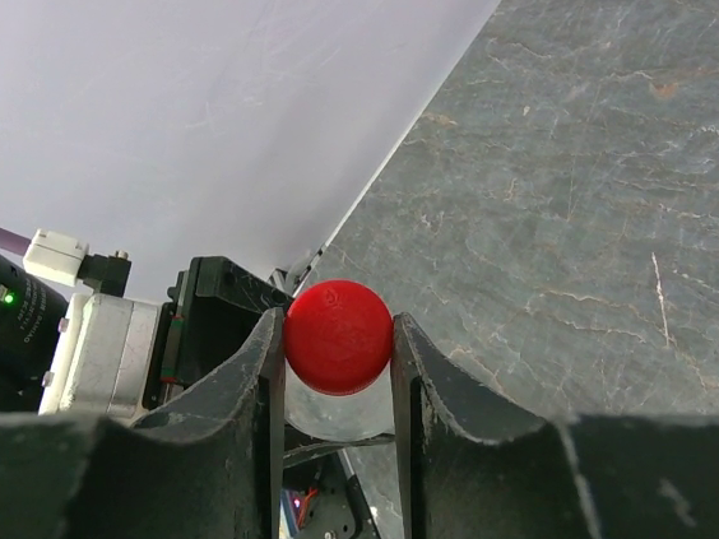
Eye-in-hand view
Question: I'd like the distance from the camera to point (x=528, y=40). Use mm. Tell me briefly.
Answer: Looking through the camera, point (x=528, y=40) is about 515 mm away.

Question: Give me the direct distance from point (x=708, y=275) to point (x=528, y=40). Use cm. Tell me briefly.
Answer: Going straight from point (x=708, y=275) to point (x=528, y=40) covers 31.4 cm.

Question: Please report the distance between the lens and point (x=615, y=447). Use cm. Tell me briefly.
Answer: In camera coordinates, point (x=615, y=447) has a depth of 3.5 cm.

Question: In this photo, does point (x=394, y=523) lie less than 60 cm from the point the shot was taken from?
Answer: yes

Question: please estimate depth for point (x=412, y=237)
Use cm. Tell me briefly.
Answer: The camera sees point (x=412, y=237) at a depth of 55.4 cm.

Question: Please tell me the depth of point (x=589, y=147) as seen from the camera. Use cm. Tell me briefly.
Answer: The camera is separated from point (x=589, y=147) by 41.9 cm.

